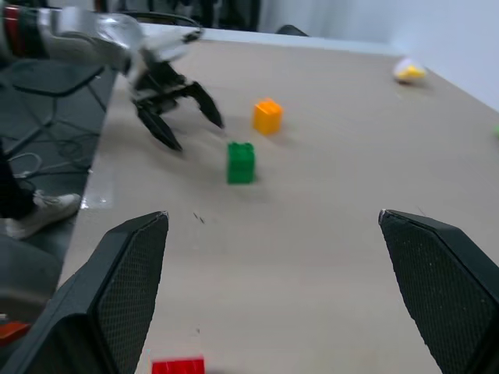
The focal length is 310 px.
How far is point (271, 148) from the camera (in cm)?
42.6
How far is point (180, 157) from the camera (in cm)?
38.3
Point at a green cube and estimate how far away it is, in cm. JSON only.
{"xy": [239, 152], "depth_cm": 34.1}
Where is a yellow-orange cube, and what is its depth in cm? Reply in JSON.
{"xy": [267, 118], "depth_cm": 43.1}
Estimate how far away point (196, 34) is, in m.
0.378
